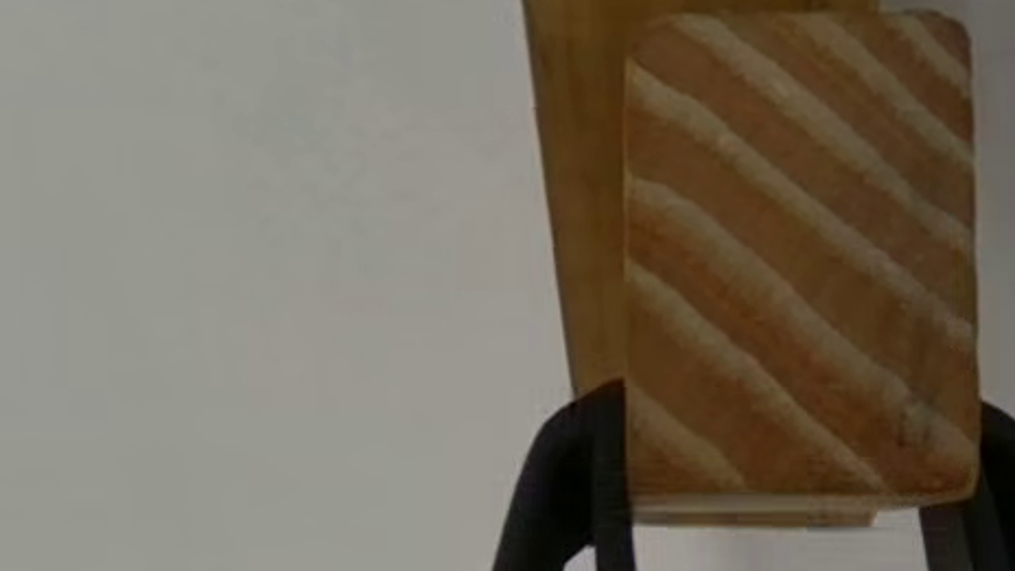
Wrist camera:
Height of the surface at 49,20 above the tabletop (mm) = 0
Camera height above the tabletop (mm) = 156
